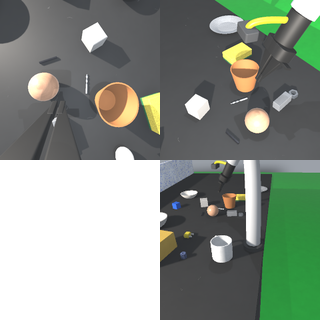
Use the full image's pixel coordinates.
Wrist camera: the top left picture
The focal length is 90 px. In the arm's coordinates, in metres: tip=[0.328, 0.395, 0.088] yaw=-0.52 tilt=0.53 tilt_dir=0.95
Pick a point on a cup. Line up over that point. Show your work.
Cup: at (117, 104)
Where the gripper would land: (66, 96)
Error right in the picture ≈ 0.139 m
Error up in the picture ≈ -0.022 m
Picture right, in the arm's axes = (cos(yaw), sin(yaw)) = (cos(-0.52), sin(-0.52)) = (0.868, -0.497)
Picture up, in the arm's axes = (-sin(yaw), cos(yaw)) = (0.497, 0.868)
Move = error right · picture right + error up · picture up = 0.139 · (0.868, -0.497) + (-0.022) · (0.497, 0.868) = (0.110, -0.088) m
New position = tip + move = (0.328, 0.395) + (0.110, -0.088) = (0.438, 0.307) m
Distance to move = √(0.110² + (-0.088)²) = 0.141 m
Already lined up (within 0.02 m)? 0.141 ≥ 0.02, so no
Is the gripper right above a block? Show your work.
Block: at (93, 37)
Where the gripper would land: (66, 96)
Error right in the picture ≈ 0.066 m
Error up in the picture ≈ 0.150 m
Picture right, in the arm's axes = (cos(yaw), sin(yaw)) = (cos(-0.52), sin(-0.52)) = (0.868, -0.497)
Picture up, in the arm's axes = (-sin(yaw), cos(yaw)) = (0.497, 0.868)
Move = error right · picture right + error up · picture up = 0.066 · (0.868, -0.497) + 0.150 · (0.497, 0.868) = (0.132, 0.097) m
New position = tip + move = (0.328, 0.395) + (0.132, 0.097) = (0.460, 0.492) m
Distance to move = √(0.132² + 0.097²) = 0.164 m
Lined up (within 0.02 m)? 0.164 ≥ 0.02, so no
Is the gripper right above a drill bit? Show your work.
Drill bit: at (86, 84)
Where the gripper would land: (66, 96)
Error right in the picture ≈ 0.055 m
Error up in the picture ≈ 0.033 m
Picture right, in the arm's axes = (cos(yaw), sin(yaw)) = (cos(-0.52), sin(-0.52)) = (0.868, -0.497)
Picture up, in the arm's axes = (-sin(yaw), cos(yaw)) = (0.497, 0.868)
Move = error right · picture right + error up · picture up = 0.055 · (0.868, -0.497) + 0.033 · (0.497, 0.868) = (0.064, 0.001) m
New position = tip + move = (0.328, 0.395) + (0.064, 0.001) = (0.392, 0.396) m
Distance to move = √(0.064² + 0.001²) = 0.064 m
Lined up (within 0.02 m)? 0.064 ≥ 0.02, so no
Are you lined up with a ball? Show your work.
Ball: at (43, 86)
Where the gripper would land: (66, 96)
Error right in the picture ≈ -0.043 m
Error up in the picture ≈ 0.024 m
Picture right, in the arm's axes = (cos(yaw), sin(yaw)) = (cos(-0.52), sin(-0.52)) = (0.868, -0.497)
Picture up, in the arm's axes = (-sin(yaw), cos(yaw)) = (0.497, 0.868)
Move = error right · picture right + error up · picture up = -0.043 · (0.868, -0.497) + 0.024 · (0.497, 0.868) = (-0.025, 0.042) m
New position = tip + move = (0.328, 0.395) + (-0.025, 0.042) = (0.303, 0.437) m
Distance to move = √((-0.025)² + 0.042²) = 0.049 m
Lined up (within 0.02 m)? 0.049 ≥ 0.02, so no
